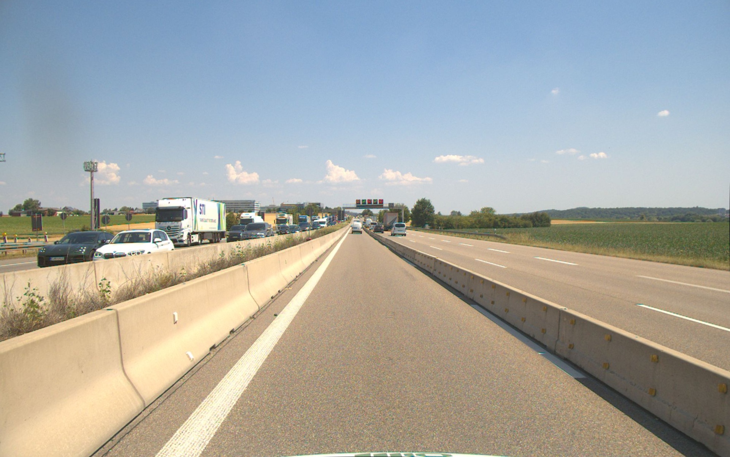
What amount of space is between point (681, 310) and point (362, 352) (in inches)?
292

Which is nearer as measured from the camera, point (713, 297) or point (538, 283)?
point (713, 297)

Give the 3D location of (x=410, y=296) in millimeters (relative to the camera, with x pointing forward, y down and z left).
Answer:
(13591, 1515, -880)

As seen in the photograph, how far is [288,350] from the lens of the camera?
24.6ft

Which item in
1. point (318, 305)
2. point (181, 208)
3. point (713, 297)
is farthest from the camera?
point (181, 208)

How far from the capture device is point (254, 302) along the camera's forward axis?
10.7 m

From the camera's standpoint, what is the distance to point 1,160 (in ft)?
139

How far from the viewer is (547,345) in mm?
8141

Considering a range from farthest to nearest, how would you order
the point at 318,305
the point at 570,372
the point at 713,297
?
1. the point at 713,297
2. the point at 318,305
3. the point at 570,372

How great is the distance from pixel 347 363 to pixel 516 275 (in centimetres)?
1361

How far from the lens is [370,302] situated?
1240 cm

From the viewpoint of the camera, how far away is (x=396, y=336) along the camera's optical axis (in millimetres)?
8637

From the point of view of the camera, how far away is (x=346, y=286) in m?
15.5

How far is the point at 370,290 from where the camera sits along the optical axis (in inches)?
579

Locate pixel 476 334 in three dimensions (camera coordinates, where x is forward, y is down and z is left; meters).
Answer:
(8.85, 1.51, -1.53)

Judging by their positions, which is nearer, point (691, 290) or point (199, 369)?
point (199, 369)

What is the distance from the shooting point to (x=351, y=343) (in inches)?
316

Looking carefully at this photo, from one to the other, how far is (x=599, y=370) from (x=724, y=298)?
9594 millimetres

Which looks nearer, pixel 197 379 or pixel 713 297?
pixel 197 379

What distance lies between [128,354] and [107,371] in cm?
43

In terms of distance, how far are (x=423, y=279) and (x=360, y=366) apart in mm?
11387

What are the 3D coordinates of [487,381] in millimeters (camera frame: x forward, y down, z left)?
(6171, 1494, -1171)

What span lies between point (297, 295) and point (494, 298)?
4355 millimetres
